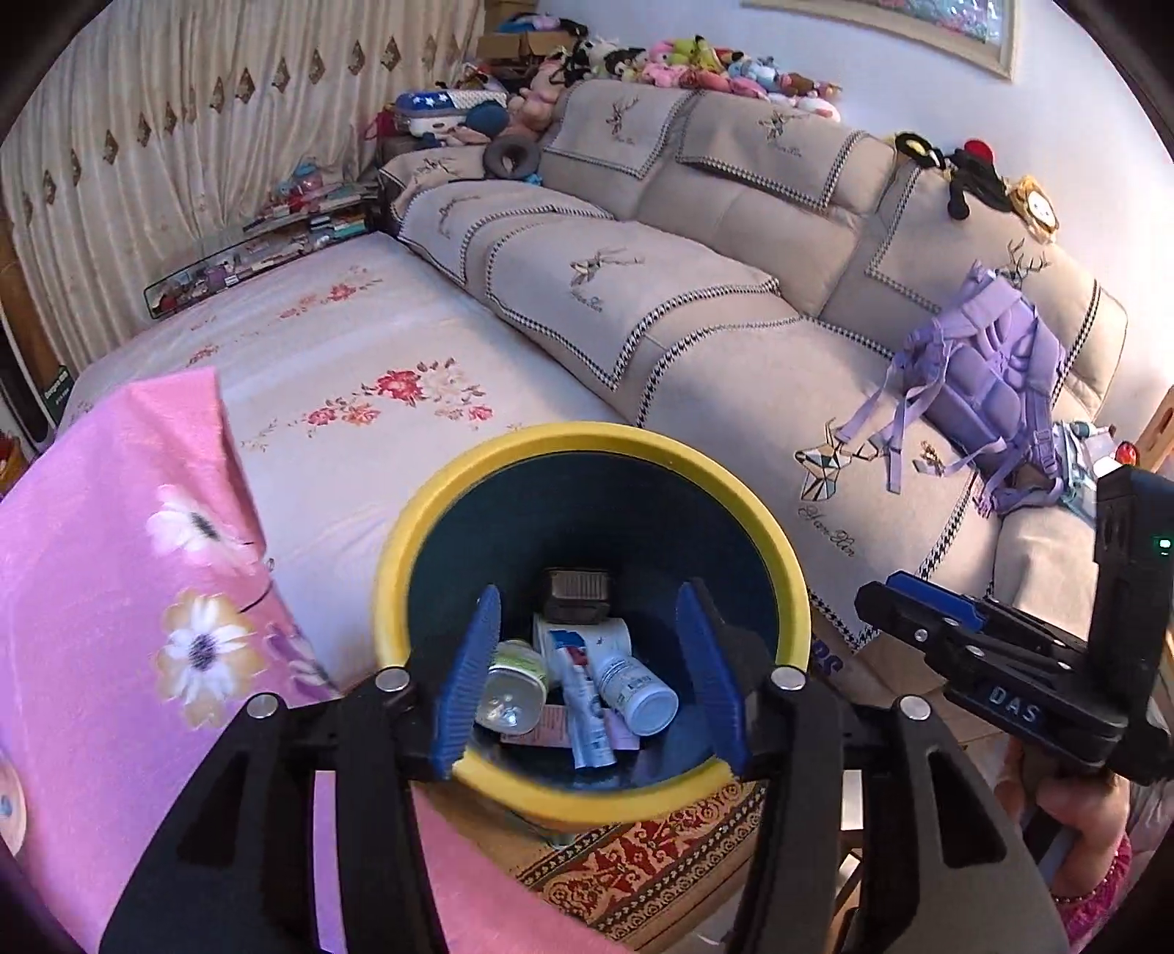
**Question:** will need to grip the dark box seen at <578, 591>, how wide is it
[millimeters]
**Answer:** Approx. 53 millimeters.

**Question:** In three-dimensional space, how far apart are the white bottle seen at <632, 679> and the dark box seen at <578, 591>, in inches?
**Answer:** Approx. 3.4 inches.

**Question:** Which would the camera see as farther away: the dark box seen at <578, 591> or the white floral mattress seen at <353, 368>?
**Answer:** The white floral mattress.

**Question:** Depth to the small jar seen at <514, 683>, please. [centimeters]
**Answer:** Approx. 28.2 centimeters.

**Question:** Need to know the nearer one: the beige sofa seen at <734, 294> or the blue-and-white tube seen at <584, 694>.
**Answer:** The blue-and-white tube.

